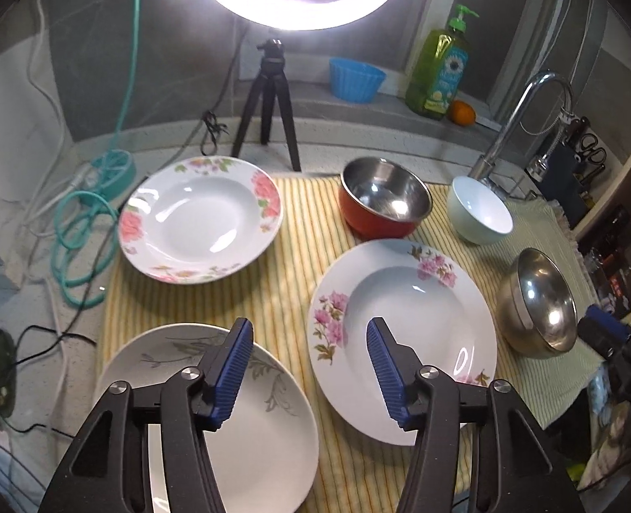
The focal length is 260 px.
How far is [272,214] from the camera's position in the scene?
251mm

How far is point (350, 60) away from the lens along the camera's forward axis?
0.409 m

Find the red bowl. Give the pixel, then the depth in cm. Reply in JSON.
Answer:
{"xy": [384, 202], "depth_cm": 30.9}

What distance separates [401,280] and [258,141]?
1.118ft

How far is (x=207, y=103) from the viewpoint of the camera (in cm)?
35.0

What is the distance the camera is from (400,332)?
0.754 ft

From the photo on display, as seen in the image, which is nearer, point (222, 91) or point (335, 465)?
point (335, 465)

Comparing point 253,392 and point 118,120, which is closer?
point 253,392

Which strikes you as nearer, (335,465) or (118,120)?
(335,465)

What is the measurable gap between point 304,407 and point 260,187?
22.2 cm

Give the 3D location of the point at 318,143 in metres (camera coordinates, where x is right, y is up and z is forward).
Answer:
(0.006, 0.208, 0.448)

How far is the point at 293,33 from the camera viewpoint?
0.364 metres

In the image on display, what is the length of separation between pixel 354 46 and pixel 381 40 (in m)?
0.064

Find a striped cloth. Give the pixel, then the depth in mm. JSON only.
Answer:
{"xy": [290, 271], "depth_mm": 248}

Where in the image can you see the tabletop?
[85,312]

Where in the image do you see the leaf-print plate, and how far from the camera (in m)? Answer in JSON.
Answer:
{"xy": [248, 431], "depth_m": 0.161}

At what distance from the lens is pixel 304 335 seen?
0.707 feet

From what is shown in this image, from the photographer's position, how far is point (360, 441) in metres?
0.169

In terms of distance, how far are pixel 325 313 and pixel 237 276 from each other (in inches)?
3.54

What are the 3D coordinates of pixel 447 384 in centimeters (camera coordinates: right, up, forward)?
(4.3, -4.1, 6.8)

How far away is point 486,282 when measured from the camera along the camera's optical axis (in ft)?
0.938
